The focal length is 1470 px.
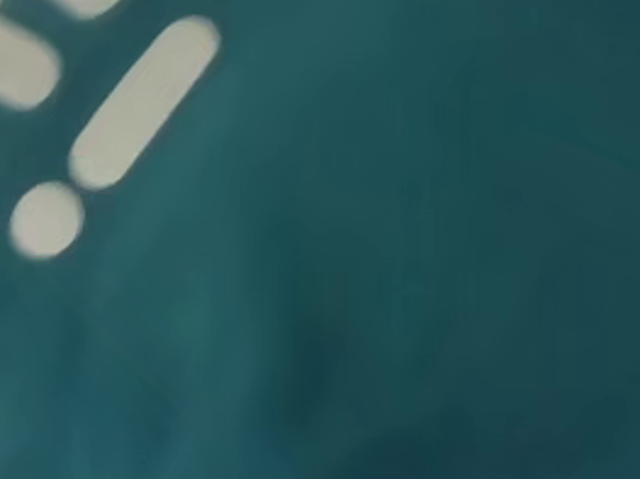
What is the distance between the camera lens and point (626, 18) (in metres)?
0.241

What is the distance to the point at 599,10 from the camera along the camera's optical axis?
0.792 feet

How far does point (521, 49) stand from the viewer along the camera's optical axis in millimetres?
241

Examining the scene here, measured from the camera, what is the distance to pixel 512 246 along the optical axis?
0.783ft

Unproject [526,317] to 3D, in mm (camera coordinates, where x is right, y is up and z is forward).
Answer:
(33, -12, 238)

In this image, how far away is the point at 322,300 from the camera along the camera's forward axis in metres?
0.243

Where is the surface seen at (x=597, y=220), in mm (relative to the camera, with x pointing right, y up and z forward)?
(43, 3, 237)

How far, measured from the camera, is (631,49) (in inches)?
9.42

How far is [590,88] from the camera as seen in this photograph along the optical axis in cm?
23.9

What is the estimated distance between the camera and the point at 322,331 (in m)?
0.242

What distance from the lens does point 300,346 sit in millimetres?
241

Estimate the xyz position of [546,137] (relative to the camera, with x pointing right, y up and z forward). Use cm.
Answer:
(3.6, 1.6, 23.9)
